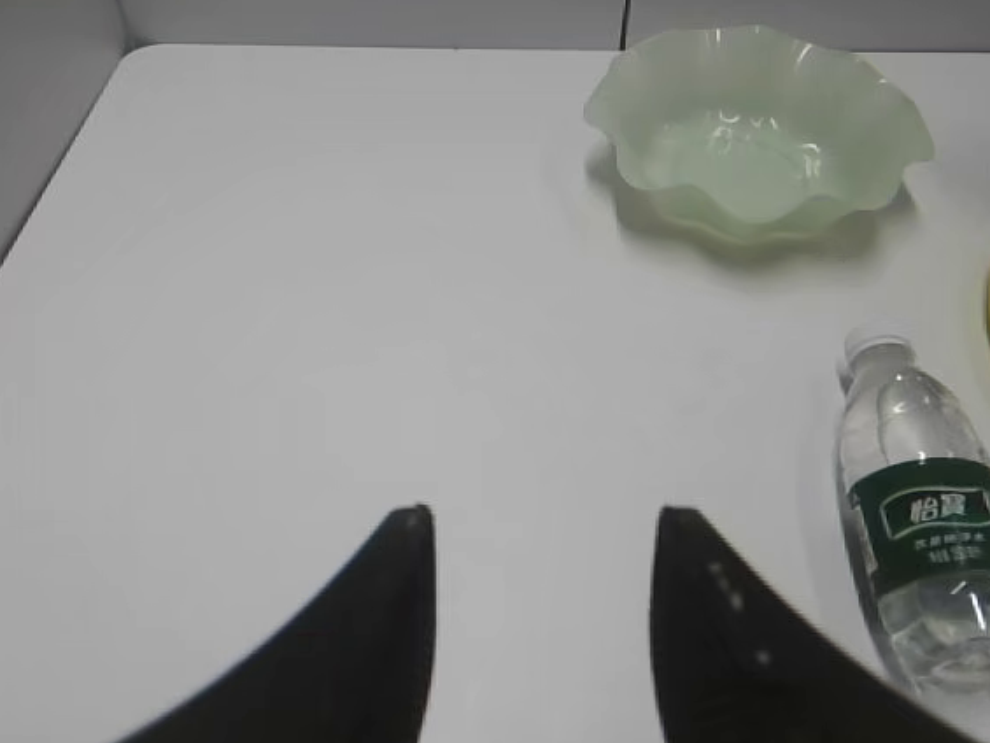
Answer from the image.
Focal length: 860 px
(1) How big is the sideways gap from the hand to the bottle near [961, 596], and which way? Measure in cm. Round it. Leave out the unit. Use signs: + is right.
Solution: 16
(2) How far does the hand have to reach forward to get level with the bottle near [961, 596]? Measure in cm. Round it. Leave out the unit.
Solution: 18
